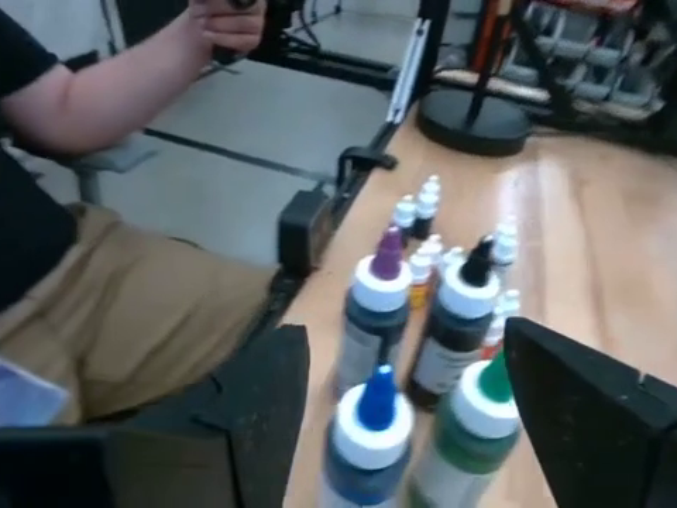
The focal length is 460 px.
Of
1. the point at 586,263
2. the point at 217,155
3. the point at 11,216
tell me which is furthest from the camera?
the point at 217,155

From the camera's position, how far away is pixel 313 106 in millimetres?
2775

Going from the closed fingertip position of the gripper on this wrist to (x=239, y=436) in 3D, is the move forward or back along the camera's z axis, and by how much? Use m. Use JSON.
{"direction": "back", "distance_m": 0.045}

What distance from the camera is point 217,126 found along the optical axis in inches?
97.11

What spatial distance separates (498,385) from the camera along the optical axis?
169mm

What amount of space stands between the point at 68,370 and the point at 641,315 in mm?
609

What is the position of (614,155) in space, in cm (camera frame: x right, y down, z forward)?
(37.4, -13.3, 59.8)

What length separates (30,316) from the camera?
1.807 feet

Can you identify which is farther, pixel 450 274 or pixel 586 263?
pixel 586 263

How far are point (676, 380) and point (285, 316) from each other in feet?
0.918

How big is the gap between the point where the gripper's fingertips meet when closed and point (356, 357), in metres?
0.140

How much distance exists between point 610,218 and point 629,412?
18.94 inches

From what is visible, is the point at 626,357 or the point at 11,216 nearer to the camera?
the point at 626,357

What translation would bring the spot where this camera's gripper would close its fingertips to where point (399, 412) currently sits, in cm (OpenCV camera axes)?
(0.5, 3.8, 5.6)

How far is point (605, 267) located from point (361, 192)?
24.0 centimetres

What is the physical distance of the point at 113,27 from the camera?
232.8 centimetres

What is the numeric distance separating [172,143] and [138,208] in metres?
0.563

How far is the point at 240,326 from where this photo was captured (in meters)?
0.647

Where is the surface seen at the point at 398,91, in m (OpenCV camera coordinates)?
(0.081, -0.220, 0.615)

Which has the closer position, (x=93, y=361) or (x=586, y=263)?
(x=586, y=263)

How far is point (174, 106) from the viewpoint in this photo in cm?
261.2

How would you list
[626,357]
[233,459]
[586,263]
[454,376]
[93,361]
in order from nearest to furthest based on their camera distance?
1. [233,459]
2. [454,376]
3. [626,357]
4. [586,263]
5. [93,361]

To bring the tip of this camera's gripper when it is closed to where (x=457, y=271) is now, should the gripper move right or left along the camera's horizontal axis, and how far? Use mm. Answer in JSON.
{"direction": "right", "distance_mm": 43}

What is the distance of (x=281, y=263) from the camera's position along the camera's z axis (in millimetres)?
351

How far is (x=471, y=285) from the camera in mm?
222

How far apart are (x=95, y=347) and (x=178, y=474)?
636 mm

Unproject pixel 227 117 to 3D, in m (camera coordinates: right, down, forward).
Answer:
(-0.604, -0.747, 2.554)
